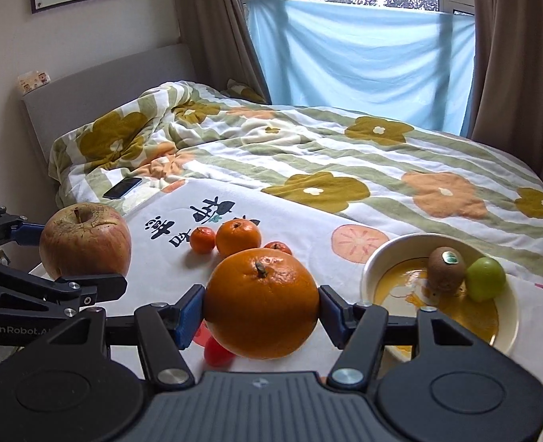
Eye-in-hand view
In this image, the depth of the surface at (x=228, y=83) is roughly 1.795 meters.
Of the surface at (x=473, y=331) and the surface at (x=431, y=72), the one farther from the camera is the surface at (x=431, y=72).
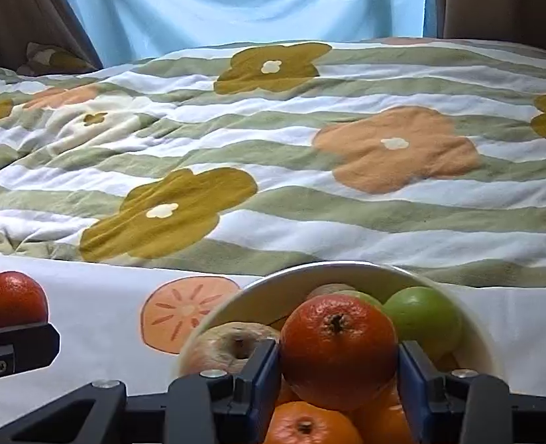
In this image, the depth of the surface at (x=217, y=154) is roughly 0.916 meters.
Of the surface at (x=261, y=226) and the surface at (x=272, y=30), the one farther from the camera is the surface at (x=272, y=30).
